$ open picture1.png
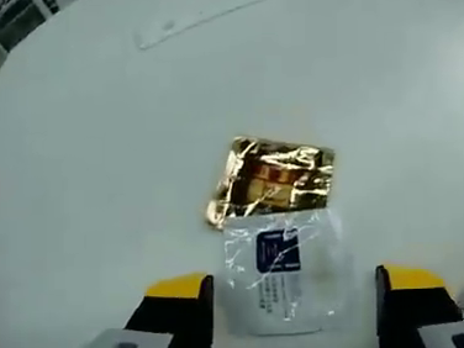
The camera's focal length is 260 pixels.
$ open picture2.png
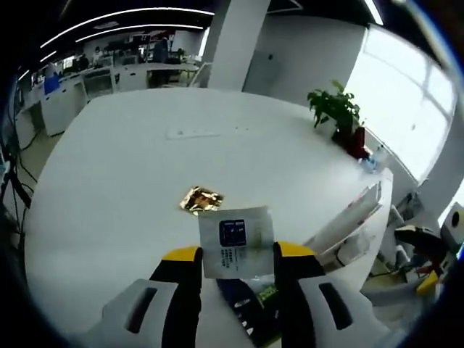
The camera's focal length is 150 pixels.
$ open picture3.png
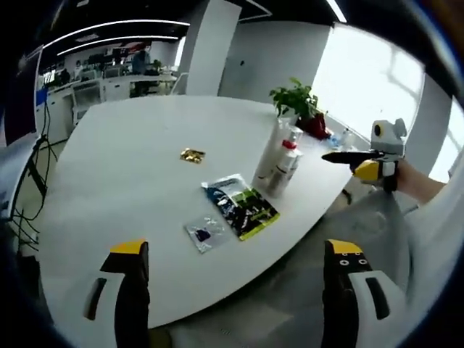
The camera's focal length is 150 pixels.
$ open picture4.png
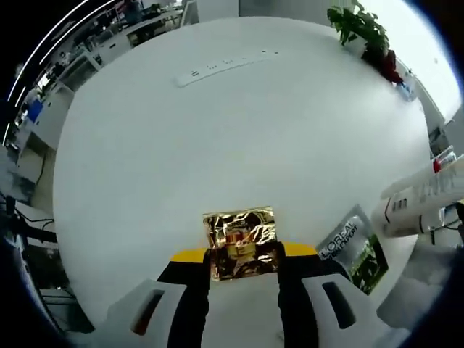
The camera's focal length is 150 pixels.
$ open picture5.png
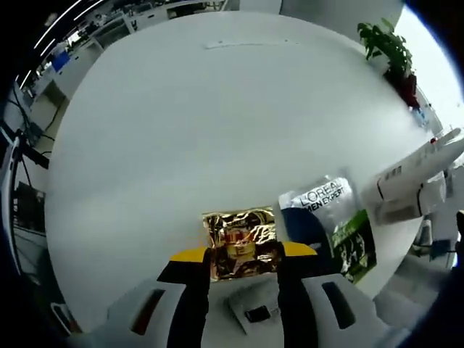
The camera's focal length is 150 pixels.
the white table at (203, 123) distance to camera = 0.181 m
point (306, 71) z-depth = 0.242 m
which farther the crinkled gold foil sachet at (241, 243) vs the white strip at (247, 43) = the white strip
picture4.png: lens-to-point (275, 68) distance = 0.276 m
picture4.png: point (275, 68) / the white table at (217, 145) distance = 0.238 m
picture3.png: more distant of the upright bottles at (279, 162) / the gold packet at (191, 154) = the gold packet
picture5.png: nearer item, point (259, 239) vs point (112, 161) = point (259, 239)
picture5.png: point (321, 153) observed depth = 0.174 m
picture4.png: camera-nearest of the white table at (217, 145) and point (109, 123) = the white table at (217, 145)
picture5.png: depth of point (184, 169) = 0.160 m
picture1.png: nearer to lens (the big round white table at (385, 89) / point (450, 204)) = point (450, 204)
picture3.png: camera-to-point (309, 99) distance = 0.930 m
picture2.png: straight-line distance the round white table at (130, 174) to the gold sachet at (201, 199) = 0.166 m
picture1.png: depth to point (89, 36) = 0.344 m
